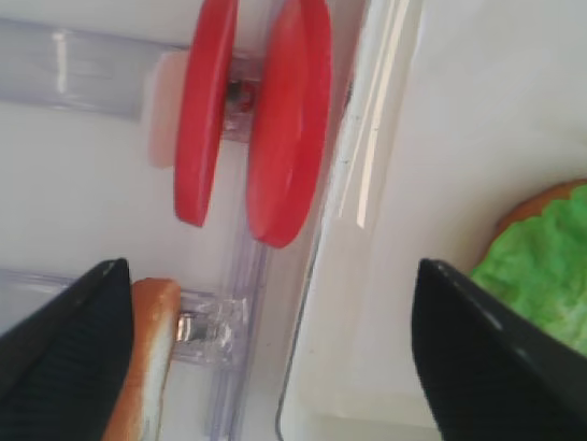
Which side of the tomato slice seen at column 291, row 112, left or right in the camera view, faces away from the green lettuce leaf seen at column 547, row 268?
A) right B) left
B
Moving a pointer rightward across the image, is the tomato slice seen at column 291, row 112 reached after the green lettuce leaf seen at column 547, row 268?
A) no B) yes
A
If you swept your eyes down from the top edge of the picture, which of the green lettuce leaf seen at column 547, row 268 or the tomato slice seen at column 291, row 112 would you come to first?
A) the green lettuce leaf B) the tomato slice
B
